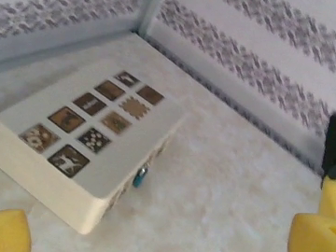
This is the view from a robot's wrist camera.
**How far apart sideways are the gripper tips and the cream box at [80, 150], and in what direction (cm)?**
Around 9.9 centimetres left.

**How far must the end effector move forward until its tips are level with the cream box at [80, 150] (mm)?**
I'd say 320 millimetres.

